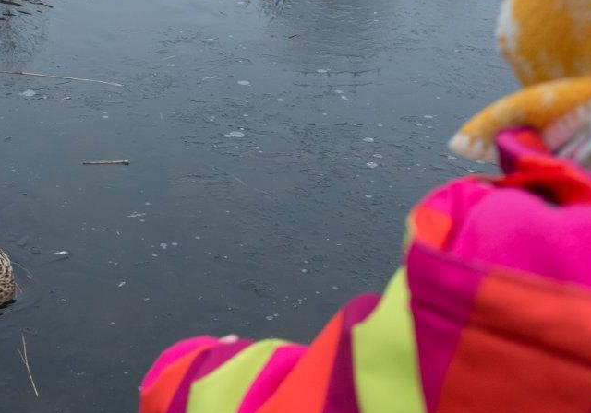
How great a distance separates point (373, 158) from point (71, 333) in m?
2.34

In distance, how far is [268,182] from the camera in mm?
5454

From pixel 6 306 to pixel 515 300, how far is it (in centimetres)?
405

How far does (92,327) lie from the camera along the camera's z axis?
430 cm

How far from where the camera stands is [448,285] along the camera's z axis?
2.70ft

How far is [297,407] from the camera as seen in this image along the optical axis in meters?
1.05

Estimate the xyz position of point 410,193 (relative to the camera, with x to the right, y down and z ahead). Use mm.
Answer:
(681, -80, 5429)

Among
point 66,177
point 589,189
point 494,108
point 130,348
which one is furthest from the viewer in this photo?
point 66,177

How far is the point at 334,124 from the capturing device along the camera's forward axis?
6.15 metres

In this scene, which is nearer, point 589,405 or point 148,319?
point 589,405

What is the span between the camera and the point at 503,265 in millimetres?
846

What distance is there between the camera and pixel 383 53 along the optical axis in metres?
7.40

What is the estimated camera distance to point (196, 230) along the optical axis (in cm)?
500

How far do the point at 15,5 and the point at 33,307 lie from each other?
15.2ft

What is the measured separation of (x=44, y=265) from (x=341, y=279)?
5.03 ft

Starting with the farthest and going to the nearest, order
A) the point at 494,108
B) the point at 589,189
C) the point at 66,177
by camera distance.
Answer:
the point at 66,177 > the point at 494,108 > the point at 589,189

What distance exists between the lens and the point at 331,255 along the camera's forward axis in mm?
4845

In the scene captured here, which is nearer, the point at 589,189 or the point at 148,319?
the point at 589,189

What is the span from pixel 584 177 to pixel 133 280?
3.87 metres

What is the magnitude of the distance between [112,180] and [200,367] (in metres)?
4.32

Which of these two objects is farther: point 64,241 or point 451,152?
point 451,152

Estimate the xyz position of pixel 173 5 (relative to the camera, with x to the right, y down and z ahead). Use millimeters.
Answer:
(-1105, -1814, 8231)

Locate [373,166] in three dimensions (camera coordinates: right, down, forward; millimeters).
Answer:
(485, -250, 5699)
